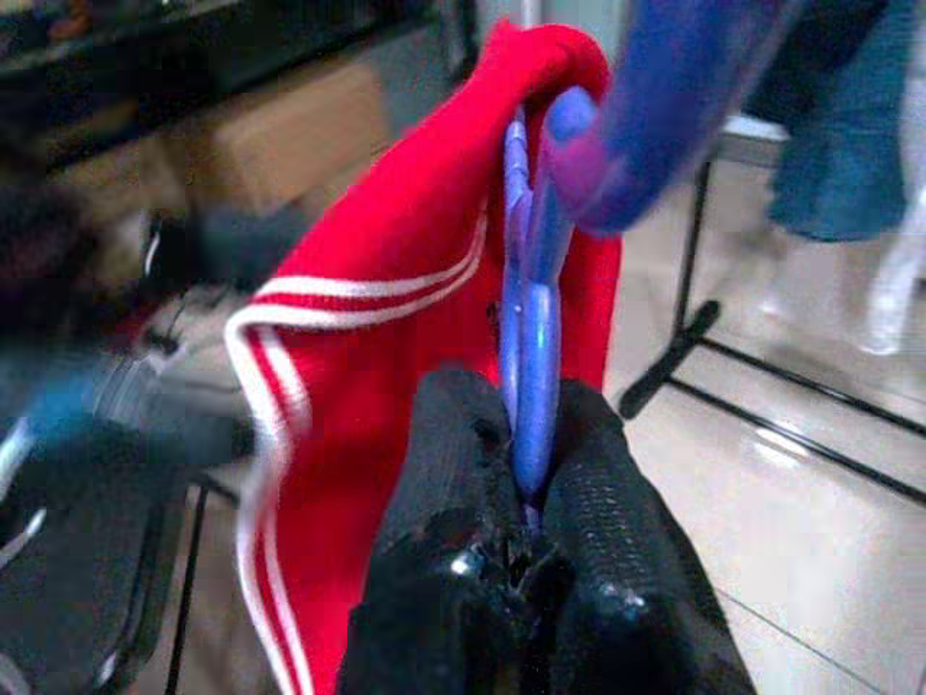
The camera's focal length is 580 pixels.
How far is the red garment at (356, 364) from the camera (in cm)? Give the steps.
Real size: about 12.2 cm
Endpoints: (243, 580), (534, 29)
Size in the image = sqrt((534 - 243)^2 + (580 - 29)^2) = 623 px
Depth = focal length * real size / size in the image = 580 * 12.2 / 623 = 11.4 cm
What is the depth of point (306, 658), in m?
0.13
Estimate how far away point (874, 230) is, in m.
0.66
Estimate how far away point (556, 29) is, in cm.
11.0
